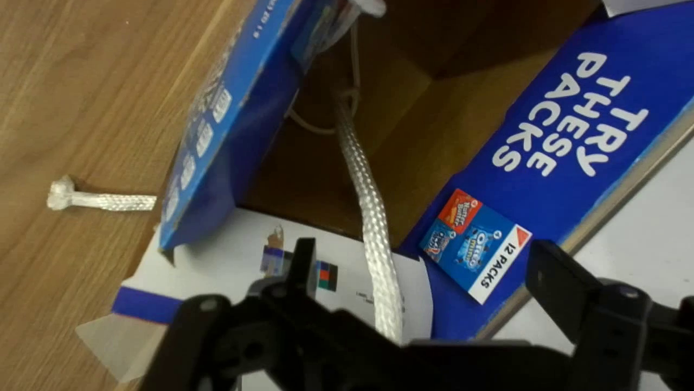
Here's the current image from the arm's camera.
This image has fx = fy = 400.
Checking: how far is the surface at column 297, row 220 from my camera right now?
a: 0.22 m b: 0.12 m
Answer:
a: 0.22 m
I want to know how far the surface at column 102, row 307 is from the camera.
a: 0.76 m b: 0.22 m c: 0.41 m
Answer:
c: 0.41 m
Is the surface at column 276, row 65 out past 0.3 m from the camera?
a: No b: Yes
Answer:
a: No
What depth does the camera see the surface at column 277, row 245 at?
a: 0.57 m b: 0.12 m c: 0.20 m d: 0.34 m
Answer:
c: 0.20 m
